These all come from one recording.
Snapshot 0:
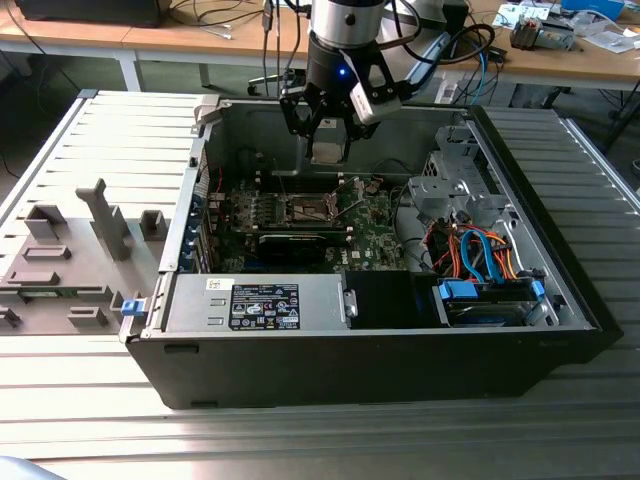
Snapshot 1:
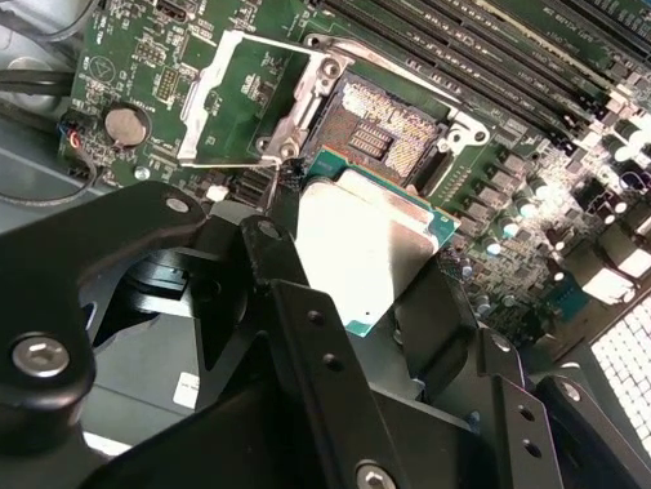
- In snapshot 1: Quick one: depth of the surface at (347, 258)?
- 14.6 cm
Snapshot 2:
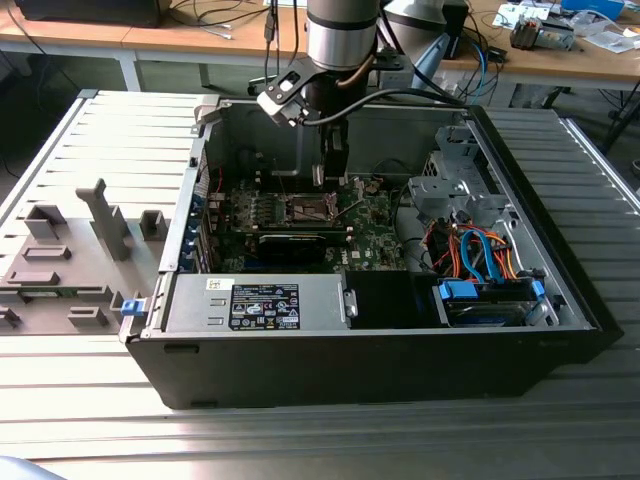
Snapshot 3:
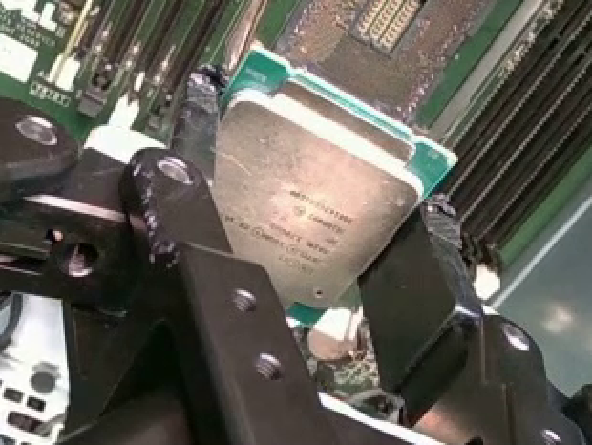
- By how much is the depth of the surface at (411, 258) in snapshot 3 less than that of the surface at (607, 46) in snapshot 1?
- 8.7 cm
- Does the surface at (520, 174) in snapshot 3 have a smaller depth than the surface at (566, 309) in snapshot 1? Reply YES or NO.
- YES
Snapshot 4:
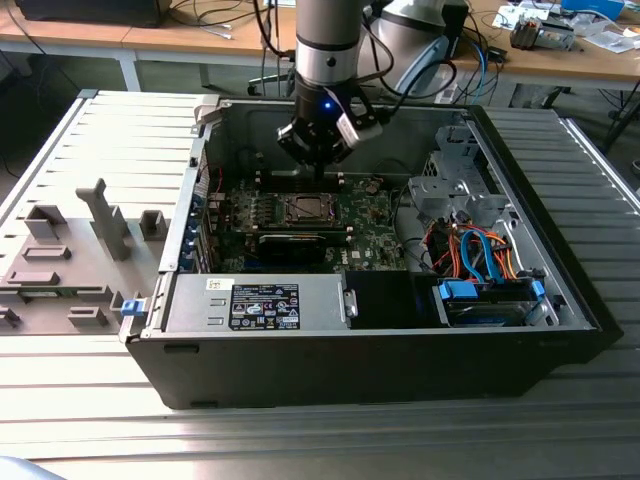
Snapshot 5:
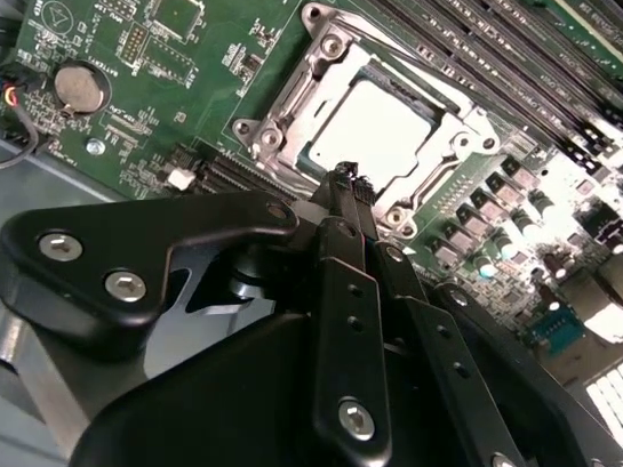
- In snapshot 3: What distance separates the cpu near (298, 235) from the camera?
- 15.2 cm
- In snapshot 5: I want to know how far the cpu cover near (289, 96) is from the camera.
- 18.5 cm
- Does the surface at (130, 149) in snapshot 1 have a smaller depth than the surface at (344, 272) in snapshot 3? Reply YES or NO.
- NO
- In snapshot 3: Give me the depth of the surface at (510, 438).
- 9.5 cm
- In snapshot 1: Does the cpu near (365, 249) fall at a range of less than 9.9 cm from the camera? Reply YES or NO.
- NO
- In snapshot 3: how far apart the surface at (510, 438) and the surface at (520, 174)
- 17.4 cm
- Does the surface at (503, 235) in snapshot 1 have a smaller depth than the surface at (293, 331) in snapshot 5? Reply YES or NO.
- NO
